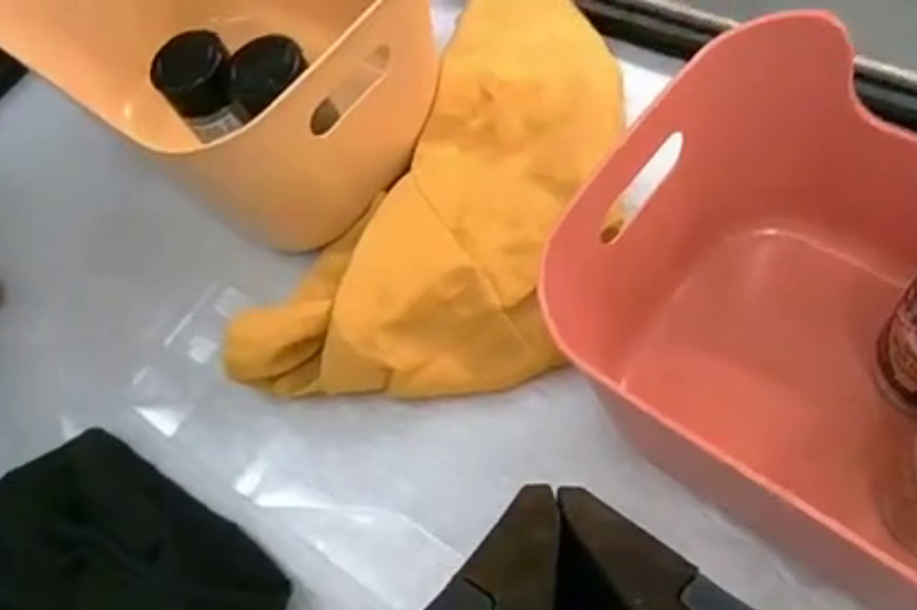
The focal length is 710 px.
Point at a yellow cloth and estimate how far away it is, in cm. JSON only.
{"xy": [410, 323], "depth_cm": 36.6}
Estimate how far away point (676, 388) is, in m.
0.36
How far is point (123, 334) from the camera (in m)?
0.46
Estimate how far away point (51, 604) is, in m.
0.35
